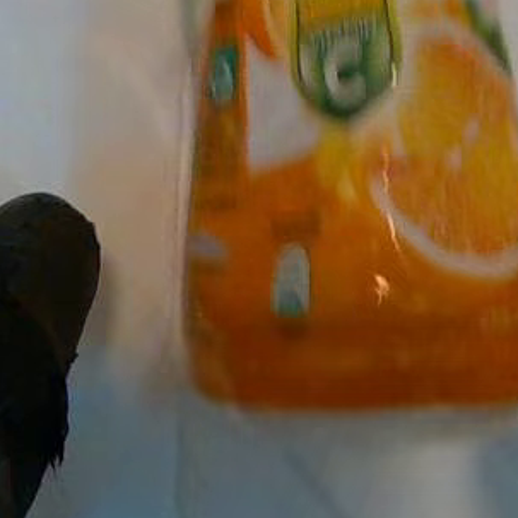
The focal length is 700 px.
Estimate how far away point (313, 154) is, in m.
0.087
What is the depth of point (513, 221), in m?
0.090
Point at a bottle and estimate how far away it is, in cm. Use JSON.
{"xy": [370, 257], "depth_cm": 8.3}
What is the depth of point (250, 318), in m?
0.086
